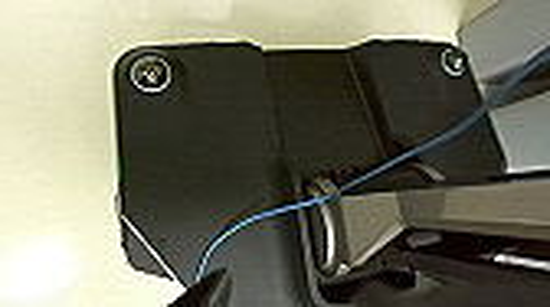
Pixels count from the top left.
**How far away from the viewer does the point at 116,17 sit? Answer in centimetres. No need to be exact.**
70 cm.

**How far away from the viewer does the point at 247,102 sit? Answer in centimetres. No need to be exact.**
44 cm.

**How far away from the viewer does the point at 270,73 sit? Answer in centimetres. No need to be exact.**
50 cm.

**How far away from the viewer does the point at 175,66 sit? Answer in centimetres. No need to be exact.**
43 cm.

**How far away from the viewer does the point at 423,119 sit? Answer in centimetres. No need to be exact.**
52 cm.

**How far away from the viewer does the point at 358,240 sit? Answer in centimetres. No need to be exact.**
31 cm.

